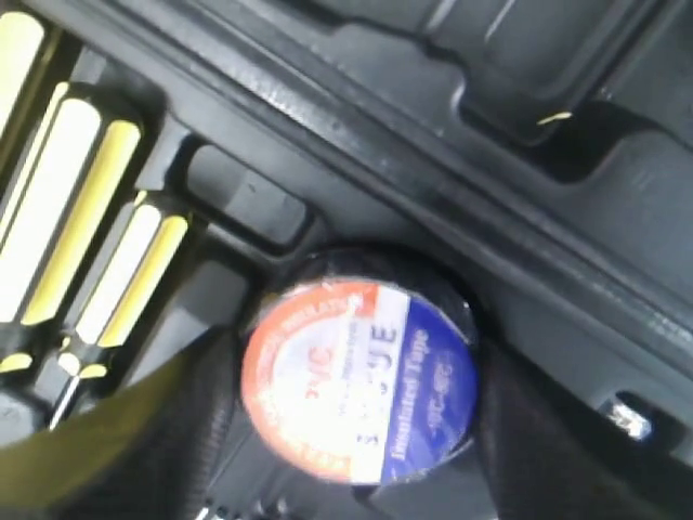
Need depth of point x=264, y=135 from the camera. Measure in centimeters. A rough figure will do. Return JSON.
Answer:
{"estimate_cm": 11}
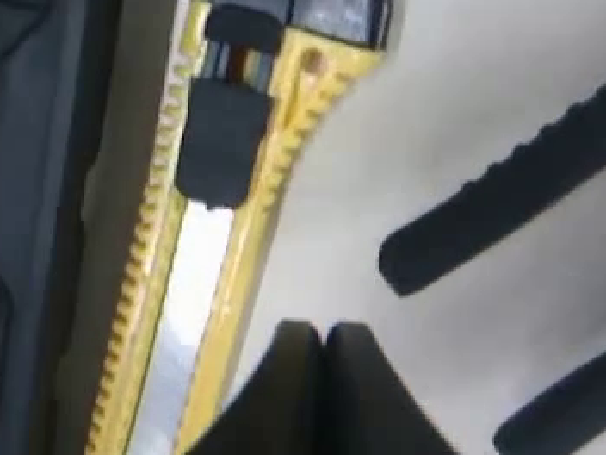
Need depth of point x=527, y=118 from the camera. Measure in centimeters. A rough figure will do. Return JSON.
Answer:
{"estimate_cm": 16}
